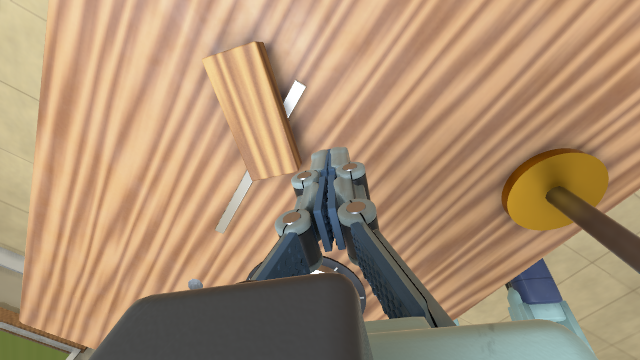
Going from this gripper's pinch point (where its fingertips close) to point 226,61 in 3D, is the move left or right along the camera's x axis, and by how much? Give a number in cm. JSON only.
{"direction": "left", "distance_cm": 10.0}

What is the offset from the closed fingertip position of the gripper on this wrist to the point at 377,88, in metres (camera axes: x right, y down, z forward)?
(0.056, -0.099, 0.127)

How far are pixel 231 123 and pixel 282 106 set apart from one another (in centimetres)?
5.9

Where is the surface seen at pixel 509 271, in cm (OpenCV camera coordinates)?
(28.7, 13.9, 41.0)

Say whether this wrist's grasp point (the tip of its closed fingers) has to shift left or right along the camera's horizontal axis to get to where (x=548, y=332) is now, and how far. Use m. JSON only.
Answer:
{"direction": "right", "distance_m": 0.026}

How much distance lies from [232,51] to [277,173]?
134 mm

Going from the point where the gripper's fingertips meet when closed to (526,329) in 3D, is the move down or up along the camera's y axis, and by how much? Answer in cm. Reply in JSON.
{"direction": "down", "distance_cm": 2.5}

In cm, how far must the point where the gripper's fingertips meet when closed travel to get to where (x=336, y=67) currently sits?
16.9

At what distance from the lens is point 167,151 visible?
0.351 meters

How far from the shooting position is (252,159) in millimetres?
312

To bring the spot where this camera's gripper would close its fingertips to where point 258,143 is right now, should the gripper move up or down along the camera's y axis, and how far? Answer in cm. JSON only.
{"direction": "up", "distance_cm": 3.8}

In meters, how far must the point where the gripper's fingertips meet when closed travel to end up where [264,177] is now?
0.166

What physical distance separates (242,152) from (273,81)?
0.086 meters

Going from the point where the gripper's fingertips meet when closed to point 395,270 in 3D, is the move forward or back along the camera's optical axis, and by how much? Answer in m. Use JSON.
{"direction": "back", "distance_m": 0.092}

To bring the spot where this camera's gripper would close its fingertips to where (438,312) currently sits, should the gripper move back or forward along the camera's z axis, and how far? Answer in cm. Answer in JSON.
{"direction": "back", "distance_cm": 10.0}

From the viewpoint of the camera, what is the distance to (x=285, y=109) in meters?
0.311

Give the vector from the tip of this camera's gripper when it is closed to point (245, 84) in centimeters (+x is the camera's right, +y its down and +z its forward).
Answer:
(-8.4, -9.5, 10.3)

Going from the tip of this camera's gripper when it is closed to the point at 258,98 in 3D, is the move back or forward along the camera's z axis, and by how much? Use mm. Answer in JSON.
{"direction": "forward", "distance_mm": 108}

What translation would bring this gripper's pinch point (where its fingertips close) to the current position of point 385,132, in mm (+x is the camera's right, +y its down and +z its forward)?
(70, -54, 149)

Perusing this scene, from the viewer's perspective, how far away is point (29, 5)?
3.359ft
